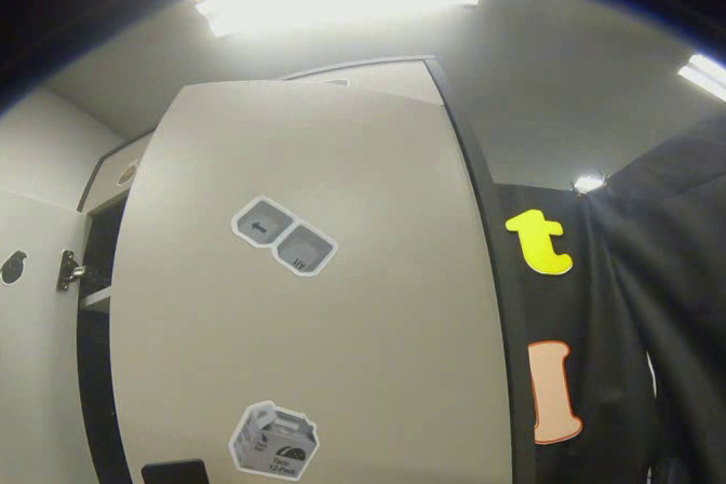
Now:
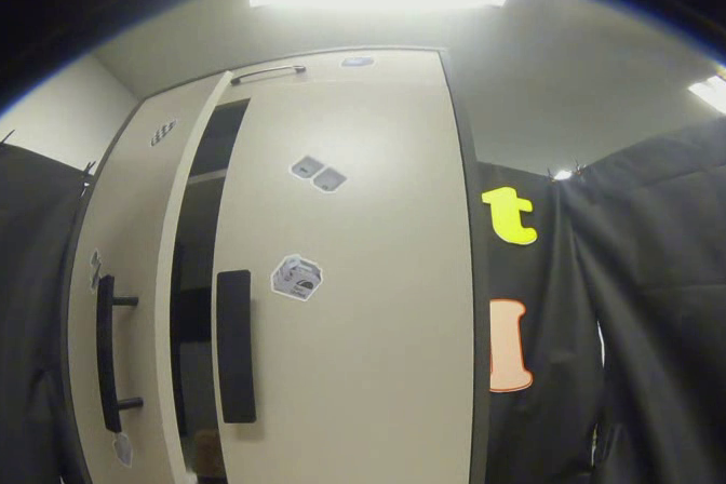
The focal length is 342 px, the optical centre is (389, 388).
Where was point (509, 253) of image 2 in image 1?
[545, 287]
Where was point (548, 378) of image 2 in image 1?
[598, 420]
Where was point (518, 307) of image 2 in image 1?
[561, 348]
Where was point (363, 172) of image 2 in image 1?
[353, 248]
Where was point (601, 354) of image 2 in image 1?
[652, 387]
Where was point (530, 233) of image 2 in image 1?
[565, 260]
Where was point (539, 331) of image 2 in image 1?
[585, 369]
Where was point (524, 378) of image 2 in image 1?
[573, 426]
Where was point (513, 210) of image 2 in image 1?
[543, 235]
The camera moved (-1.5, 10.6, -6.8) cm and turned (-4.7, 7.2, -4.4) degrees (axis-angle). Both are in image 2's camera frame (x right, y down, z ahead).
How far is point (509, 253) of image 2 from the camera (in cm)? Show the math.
In image 1: (545, 287)
Lens distortion: too large to triangulate
Estimated depth ≈ 98.3 cm
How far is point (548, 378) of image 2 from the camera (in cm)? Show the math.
In image 1: (598, 420)
Lens distortion: too large to triangulate
Estimated depth ≈ 102.2 cm
